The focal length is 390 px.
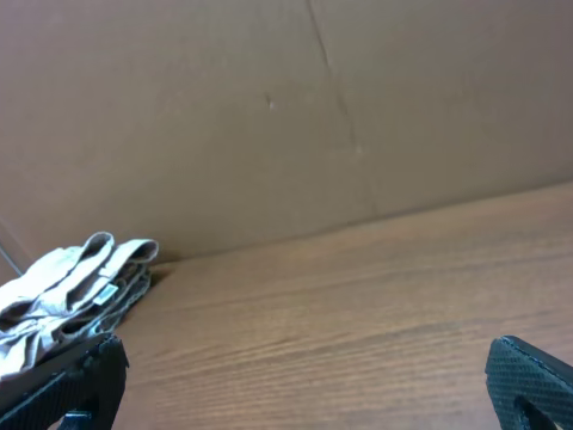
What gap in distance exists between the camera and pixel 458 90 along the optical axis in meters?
0.510

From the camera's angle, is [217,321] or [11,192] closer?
[217,321]

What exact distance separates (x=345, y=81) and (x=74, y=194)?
0.575m

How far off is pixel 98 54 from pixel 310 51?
336mm

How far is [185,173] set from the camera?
0.688 metres

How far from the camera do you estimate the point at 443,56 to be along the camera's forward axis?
1.623ft

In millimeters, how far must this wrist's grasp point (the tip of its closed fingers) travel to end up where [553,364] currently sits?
53

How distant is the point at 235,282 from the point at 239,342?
0.516 feet

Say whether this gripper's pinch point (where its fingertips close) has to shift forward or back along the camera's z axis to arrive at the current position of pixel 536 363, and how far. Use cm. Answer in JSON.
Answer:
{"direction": "back", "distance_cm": 2.1}

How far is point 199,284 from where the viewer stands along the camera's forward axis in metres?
0.673

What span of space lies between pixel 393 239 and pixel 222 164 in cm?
30.6

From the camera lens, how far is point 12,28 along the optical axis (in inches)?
24.64

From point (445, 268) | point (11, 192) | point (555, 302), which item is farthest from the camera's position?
point (11, 192)

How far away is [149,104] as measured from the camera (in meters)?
0.635

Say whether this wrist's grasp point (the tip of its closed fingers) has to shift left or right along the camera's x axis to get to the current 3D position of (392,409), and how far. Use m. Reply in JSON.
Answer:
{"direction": "right", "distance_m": 0.086}

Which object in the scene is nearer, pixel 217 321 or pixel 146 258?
pixel 217 321

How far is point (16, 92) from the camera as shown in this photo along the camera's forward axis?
69.0 cm

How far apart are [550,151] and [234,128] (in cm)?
46.5

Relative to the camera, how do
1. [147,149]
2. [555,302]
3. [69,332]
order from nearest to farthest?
[555,302], [69,332], [147,149]

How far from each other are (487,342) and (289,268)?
1.050 feet

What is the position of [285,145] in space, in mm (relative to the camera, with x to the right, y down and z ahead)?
(0, -110, 612)

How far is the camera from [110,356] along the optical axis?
0.091 metres

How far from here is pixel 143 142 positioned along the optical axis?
676 mm

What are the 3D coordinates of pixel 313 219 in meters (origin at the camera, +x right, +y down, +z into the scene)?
(0.047, 0.007, 0.672)

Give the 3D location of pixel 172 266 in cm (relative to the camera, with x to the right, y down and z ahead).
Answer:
(-22.9, 10.5, 79.2)

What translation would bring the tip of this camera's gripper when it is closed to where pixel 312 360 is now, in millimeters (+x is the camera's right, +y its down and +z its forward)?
(23, 120, 317)
